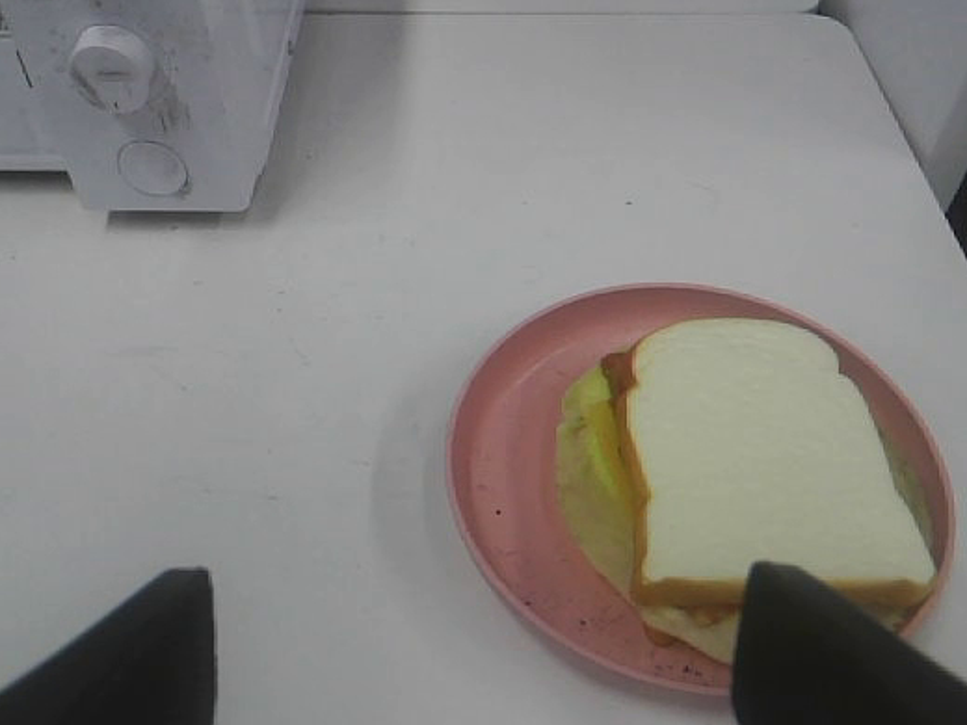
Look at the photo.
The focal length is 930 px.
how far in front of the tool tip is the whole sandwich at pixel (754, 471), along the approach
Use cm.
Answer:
around 21.7 cm
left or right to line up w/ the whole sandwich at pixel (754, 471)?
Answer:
right
